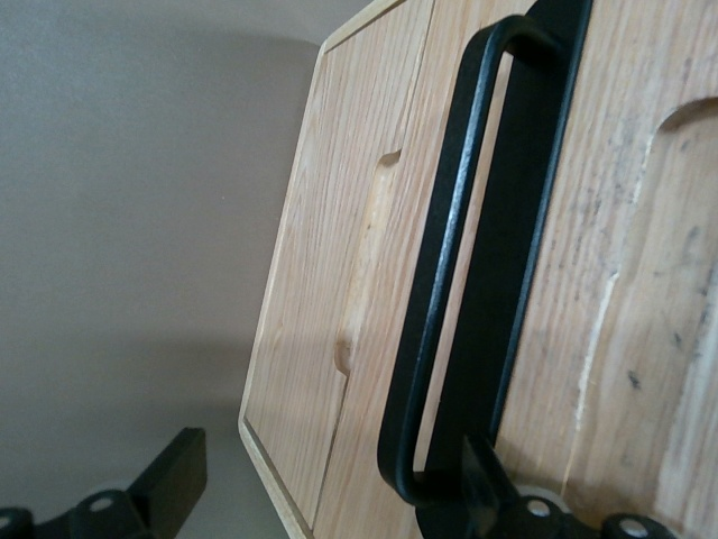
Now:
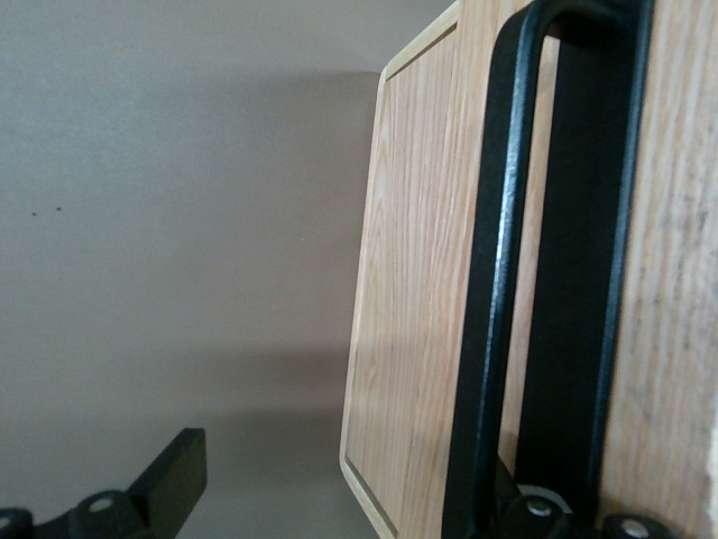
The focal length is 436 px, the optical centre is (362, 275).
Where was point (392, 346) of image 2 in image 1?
[299, 308]
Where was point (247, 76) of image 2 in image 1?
[181, 22]
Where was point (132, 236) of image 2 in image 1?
[35, 167]
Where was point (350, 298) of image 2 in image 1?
[266, 262]
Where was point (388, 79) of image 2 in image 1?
[326, 52]
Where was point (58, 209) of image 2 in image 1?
out of view
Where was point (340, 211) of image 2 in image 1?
[265, 175]
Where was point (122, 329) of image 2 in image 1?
[13, 265]
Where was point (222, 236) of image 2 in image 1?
[138, 182]
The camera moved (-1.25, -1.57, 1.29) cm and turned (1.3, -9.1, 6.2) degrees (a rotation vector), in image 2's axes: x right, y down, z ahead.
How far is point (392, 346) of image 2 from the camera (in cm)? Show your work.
Same point in image 1: (299, 308)
Lens distortion: small
Corrected for the turn = (299, 308) rotated by (-1.3, 9.1, -6.2) degrees = (373, 320)
Disparity in y = 320 − 346 = -26 px
Pixels from centre = 320 − 275 = 45 px
Depth = (focal length × move down − pixels from centre × move ahead) / disparity = (436 × (-1.57) − 45 × 1.29) / (-26) = (-684.52 − 58.05) / (-26) = -742.57 / (-26) = 28.6 cm
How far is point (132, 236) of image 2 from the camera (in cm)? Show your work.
Same point in image 1: (35, 167)
Lens distortion: small
Corrected for the turn = (35, 167) rotated by (-1.3, 9.1, -6.2) degrees = (126, 216)
Disparity in y = 216 − 236 = -20 px
Pixels from centre = 216 − 275 = -59 px
Depth = (focal length × move down − pixels from centre × move ahead) / disparity = (436 × (-1.57) − (-59) × 1.29) / (-20) = (-684.52 − (-76.11)) / (-20) = -608.41 / (-20) = 30.4 cm
